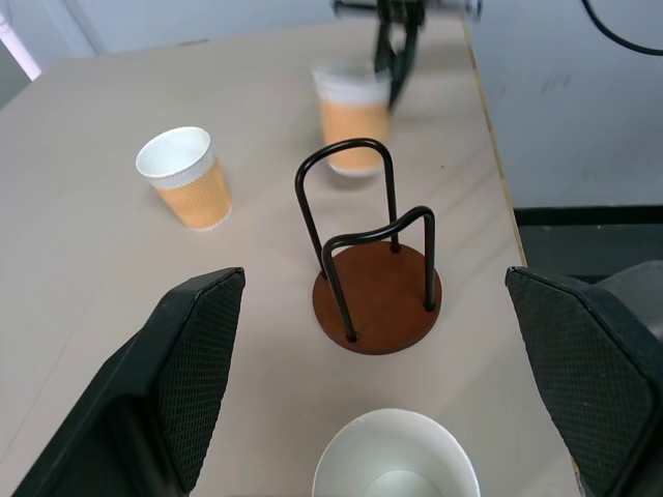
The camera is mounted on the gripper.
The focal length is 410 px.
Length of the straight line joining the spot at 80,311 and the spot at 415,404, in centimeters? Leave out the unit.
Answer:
31.5
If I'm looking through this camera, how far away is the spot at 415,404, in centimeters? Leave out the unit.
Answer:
27.8
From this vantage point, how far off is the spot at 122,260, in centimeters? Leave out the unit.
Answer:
41.2
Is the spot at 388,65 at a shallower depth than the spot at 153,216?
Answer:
Yes.
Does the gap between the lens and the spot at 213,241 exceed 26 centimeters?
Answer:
Yes.
